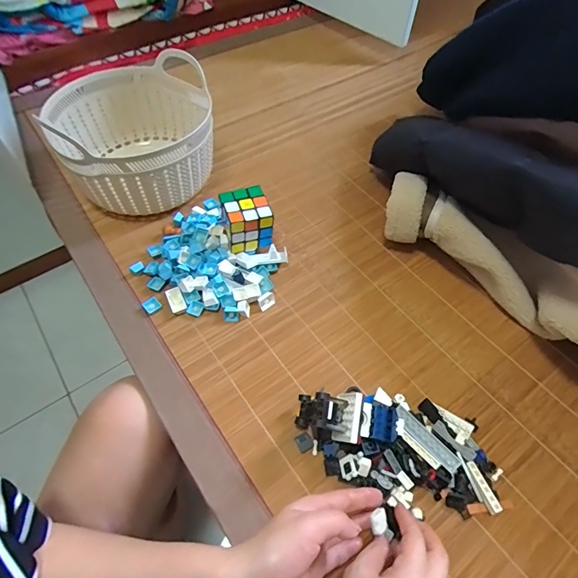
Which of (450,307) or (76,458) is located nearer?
(76,458)

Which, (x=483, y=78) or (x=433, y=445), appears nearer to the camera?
(x=433, y=445)

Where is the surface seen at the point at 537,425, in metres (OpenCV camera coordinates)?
(0.276, 0.151, 0.432)

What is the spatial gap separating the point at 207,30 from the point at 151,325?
71.3cm

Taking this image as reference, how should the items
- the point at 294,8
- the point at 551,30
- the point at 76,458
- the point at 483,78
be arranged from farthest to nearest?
1. the point at 294,8
2. the point at 483,78
3. the point at 551,30
4. the point at 76,458

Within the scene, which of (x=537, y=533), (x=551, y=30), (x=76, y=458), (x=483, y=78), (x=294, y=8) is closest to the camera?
(x=537, y=533)

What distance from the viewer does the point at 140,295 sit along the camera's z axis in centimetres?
51.2

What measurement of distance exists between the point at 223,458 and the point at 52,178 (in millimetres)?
484

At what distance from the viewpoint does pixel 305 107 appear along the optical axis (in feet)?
2.483

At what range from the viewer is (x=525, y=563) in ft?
1.172

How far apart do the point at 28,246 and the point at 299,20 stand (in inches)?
33.09

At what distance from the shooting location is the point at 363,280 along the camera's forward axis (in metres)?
0.543

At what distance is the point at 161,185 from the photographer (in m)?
0.531

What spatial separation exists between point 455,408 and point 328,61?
0.763 meters

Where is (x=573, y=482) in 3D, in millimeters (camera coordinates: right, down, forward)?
(289, 197, 397)

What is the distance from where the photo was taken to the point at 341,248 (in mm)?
577

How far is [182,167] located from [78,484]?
397 millimetres

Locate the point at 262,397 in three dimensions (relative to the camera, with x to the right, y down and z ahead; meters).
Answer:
(-0.031, 0.124, 0.444)

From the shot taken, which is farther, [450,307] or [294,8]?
[294,8]

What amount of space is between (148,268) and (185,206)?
12.7 centimetres

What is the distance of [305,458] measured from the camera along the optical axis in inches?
16.00

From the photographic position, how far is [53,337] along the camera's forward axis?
94.3 centimetres

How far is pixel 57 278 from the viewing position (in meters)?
0.945
